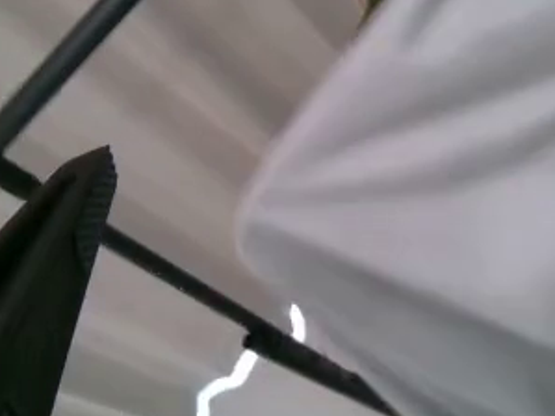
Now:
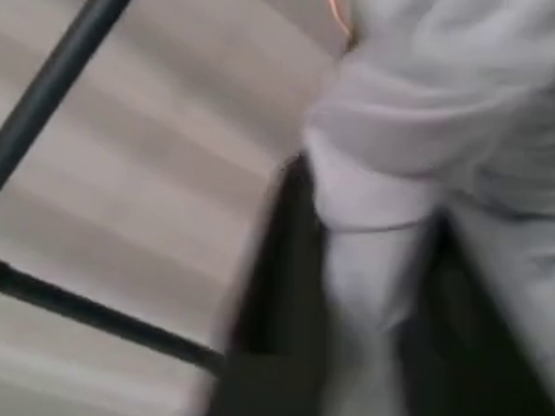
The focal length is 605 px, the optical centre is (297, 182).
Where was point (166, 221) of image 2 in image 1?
[148, 177]
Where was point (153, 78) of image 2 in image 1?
[157, 39]
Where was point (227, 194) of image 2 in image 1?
[209, 159]
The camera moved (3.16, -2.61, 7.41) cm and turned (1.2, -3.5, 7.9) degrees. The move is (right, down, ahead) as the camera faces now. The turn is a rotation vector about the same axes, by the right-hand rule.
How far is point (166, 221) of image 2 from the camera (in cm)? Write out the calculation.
Match in image 1: (148, 177)
Lens distortion: small
Without the rotation = (148, 177) rotated by (-1.2, 3.5, -7.9) degrees = (188, 207)
Disparity in x = 188 - 166 = 22 px
Pixels from centre = 188 - 297 = -109 px
Depth = (focal length * move right - pixels from centre * move ahead) / disparity = (605 * 3.16 - (-109) * 7.41) / 22 = (1911.8 - (-807.69)) / 22 = 2719.49 / 22 = 123.6 cm
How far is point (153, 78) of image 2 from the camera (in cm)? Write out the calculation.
Match in image 1: (157, 39)
Lens distortion: small
Without the rotation = (157, 39) rotated by (-1.2, 3.5, -7.9) degrees = (179, 72)
Disparity in x = 179 - 153 = 26 px
Pixels from centre = 179 - 297 = -118 px
Depth = (focal length * move right - pixels from centre * move ahead) / disparity = (605 * 3.16 - (-118) * 7.41) / 26 = (1911.8 - (-874.38)) / 26 = 2786.18 / 26 = 107.2 cm
